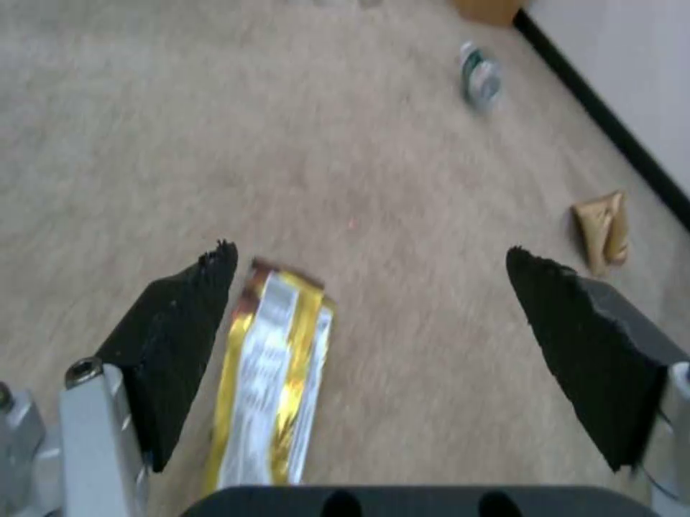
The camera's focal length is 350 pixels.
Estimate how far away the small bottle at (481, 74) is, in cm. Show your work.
Physical span ≈ 6.7 cm
Edge pixels: (461, 76), (499, 73)
Span in pixels = sqrt((499 - 461)^2 + (76 - 73)^2) = 38 px
Depth = focal length * physical span / span in pixels = 350 * 6.7 / 38 = 61.7 cm
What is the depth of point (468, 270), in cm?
43.7
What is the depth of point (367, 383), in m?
0.296
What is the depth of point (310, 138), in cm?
40.5
